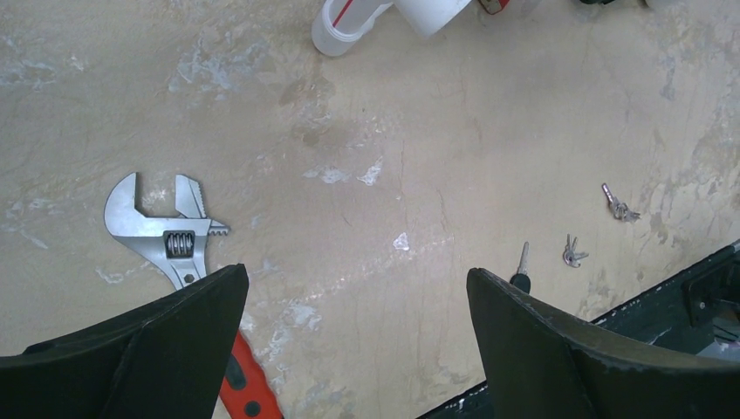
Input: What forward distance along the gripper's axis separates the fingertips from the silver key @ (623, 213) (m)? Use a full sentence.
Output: Along the gripper's pointing direction, the silver key @ (623, 213) lies ahead of the fingertips by 0.226 m.
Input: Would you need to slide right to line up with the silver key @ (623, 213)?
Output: Yep.
